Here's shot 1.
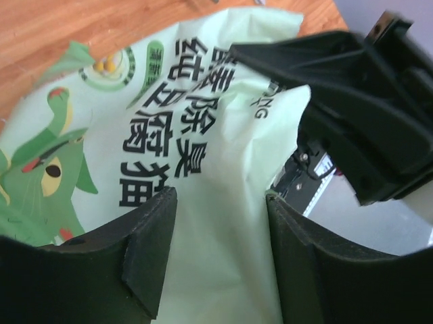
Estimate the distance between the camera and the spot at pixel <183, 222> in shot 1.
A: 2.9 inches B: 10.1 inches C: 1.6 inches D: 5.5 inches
D
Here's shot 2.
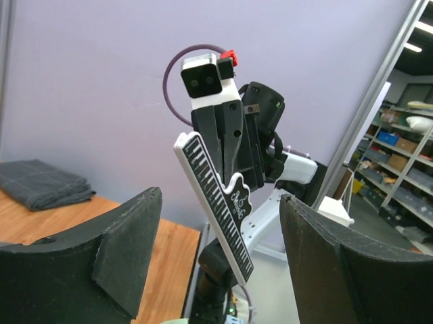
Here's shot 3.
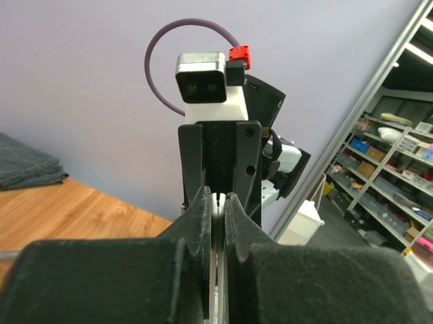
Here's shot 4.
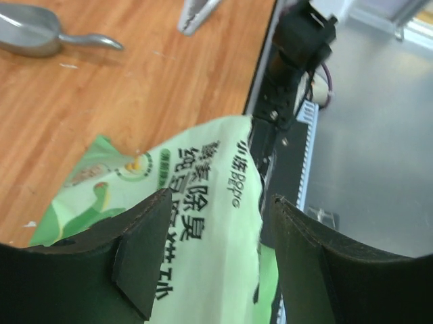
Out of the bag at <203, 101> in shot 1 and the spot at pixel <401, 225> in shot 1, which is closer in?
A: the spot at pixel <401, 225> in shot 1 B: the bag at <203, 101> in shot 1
B
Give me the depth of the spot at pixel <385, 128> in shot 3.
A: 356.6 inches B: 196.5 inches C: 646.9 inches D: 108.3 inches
B
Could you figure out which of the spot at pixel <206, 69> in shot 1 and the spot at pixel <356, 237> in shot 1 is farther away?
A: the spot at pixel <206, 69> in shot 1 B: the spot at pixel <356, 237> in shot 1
B
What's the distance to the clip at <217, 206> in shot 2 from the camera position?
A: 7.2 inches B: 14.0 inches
A
